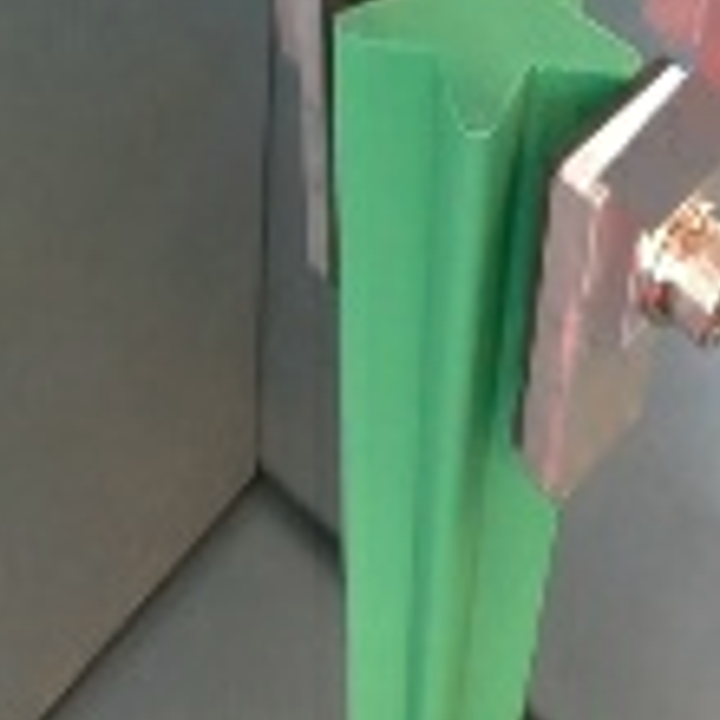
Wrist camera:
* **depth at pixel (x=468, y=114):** 12.0cm
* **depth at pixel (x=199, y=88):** 40.5cm
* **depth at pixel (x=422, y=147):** 13.3cm
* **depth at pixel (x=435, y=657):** 16.9cm
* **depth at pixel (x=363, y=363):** 15.7cm
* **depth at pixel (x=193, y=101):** 40.3cm
